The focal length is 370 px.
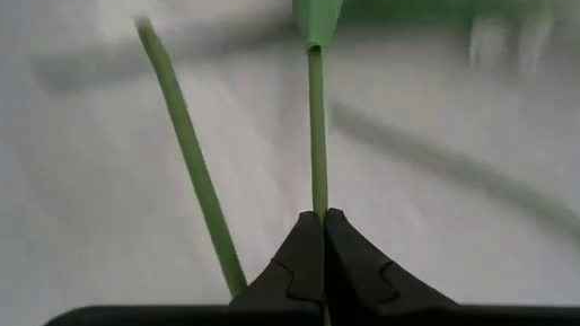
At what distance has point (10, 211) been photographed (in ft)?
0.550

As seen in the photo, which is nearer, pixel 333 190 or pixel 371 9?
pixel 333 190

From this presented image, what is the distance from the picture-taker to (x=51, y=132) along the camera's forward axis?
0.605 ft

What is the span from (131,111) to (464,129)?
0.175 m

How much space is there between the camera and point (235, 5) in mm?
222

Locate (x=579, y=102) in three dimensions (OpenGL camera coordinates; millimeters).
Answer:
(159, 34, -199)

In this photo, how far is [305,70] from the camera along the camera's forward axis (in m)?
0.204

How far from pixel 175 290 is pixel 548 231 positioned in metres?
0.174

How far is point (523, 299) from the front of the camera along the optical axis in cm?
15.7

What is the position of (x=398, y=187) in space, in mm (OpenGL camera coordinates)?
(53, -12, -177)

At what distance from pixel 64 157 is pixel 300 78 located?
0.419 ft

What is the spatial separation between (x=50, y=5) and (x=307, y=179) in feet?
0.624

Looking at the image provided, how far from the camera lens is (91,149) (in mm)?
181

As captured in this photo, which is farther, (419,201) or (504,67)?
(504,67)

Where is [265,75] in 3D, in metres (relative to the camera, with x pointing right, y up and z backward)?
(-0.013, 0.048, -0.202)

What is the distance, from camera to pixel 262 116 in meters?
0.192

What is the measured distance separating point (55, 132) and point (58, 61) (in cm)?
4.6

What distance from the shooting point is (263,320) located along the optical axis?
3.4 cm

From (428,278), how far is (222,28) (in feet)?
0.567

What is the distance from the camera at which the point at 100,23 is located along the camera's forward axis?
0.701ft
